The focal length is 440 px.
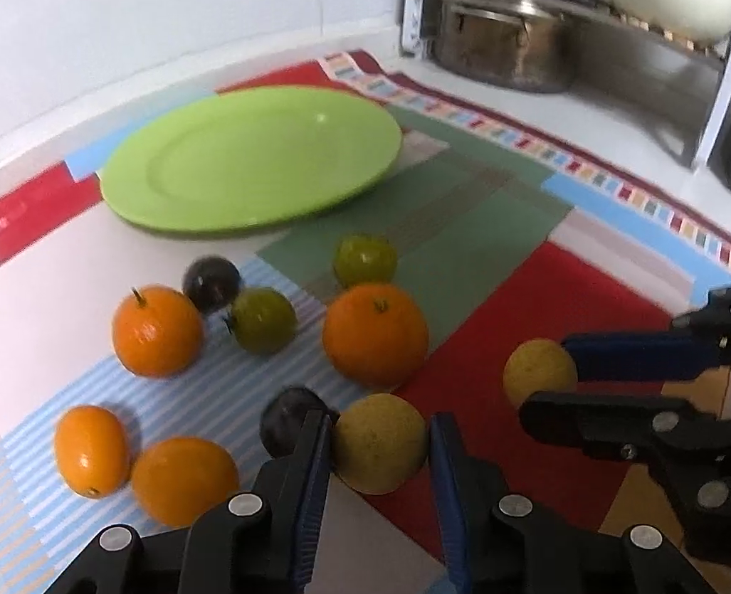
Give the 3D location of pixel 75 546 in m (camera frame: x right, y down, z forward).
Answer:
(-0.110, 0.092, 0.117)

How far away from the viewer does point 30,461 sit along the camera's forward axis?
13.9cm

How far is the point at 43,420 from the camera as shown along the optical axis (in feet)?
0.505

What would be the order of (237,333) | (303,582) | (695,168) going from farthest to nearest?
(695,168), (237,333), (303,582)

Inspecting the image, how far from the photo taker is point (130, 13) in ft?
0.913

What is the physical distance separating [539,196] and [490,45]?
255 millimetres

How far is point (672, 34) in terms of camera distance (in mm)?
294

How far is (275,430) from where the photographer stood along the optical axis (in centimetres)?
13.7

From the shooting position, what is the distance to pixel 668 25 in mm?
289

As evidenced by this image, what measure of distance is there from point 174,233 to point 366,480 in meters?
0.197

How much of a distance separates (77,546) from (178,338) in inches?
3.73

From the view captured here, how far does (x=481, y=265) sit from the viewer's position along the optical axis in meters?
0.229

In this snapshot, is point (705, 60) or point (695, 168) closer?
point (705, 60)

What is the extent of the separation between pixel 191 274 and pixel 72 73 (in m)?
0.259

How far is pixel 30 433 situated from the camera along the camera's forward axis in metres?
0.148

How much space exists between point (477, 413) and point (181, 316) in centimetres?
12.5

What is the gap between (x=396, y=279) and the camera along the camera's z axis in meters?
0.219

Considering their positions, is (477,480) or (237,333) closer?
(477,480)

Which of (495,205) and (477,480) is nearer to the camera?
(477,480)

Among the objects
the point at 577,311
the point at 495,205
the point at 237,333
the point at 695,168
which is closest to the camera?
the point at 237,333

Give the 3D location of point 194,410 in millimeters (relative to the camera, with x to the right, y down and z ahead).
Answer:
(-70, 45, 164)

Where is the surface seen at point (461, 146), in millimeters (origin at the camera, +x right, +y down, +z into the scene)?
(76, -121, 330)

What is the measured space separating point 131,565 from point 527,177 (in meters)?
0.323
